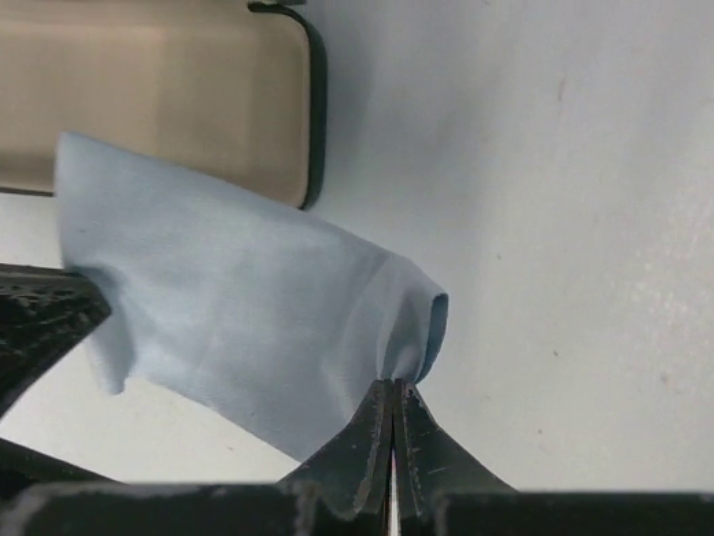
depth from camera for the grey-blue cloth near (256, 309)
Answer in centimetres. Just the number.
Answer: 14.2
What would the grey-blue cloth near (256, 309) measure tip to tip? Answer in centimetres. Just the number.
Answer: 9.9
